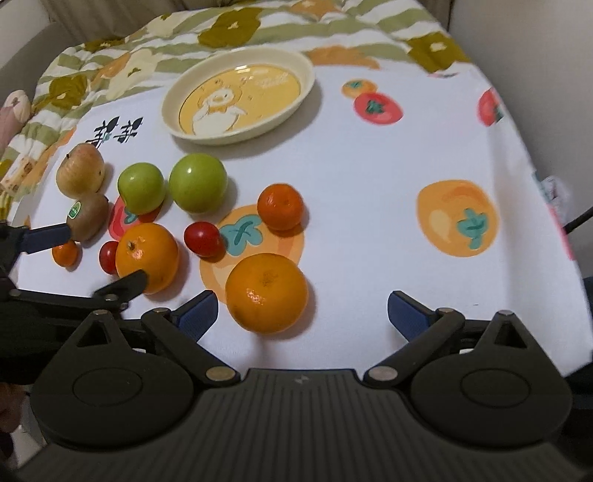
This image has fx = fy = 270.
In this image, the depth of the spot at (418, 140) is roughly 27.2 centimeters.
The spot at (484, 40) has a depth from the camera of 70.6 centimeters.
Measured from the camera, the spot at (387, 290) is 20.7 centimeters away.
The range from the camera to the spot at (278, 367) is 18.8 centimeters.
